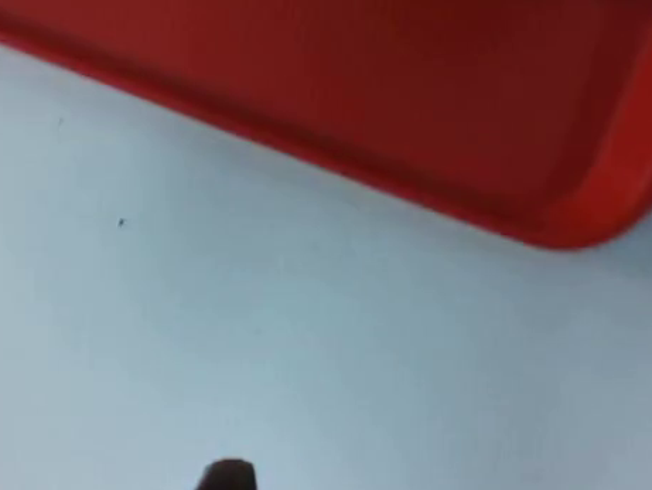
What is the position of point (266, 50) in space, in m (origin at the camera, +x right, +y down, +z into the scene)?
(-0.018, -0.060, 0.269)

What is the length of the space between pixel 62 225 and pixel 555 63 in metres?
0.161

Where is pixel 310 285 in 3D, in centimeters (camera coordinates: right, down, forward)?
(-0.5, 1.3, 27.2)

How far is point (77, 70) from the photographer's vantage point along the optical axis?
26.7 cm

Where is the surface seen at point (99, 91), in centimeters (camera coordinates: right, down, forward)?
(-7.1, -4.8, 27.0)

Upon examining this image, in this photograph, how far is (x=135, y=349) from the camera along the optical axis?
0.879 feet

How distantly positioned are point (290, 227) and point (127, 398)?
0.074 m

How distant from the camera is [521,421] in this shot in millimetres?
273

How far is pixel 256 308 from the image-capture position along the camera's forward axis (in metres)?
0.270

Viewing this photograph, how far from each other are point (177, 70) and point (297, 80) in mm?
37

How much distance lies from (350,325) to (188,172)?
2.76 inches

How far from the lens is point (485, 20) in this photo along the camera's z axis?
0.894 feet

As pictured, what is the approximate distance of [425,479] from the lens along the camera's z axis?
271 millimetres

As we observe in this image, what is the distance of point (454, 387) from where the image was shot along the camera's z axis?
10.74 inches

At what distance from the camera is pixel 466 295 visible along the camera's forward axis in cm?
27.4

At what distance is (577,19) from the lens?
27.4cm

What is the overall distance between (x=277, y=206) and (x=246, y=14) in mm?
59

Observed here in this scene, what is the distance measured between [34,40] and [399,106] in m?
0.114
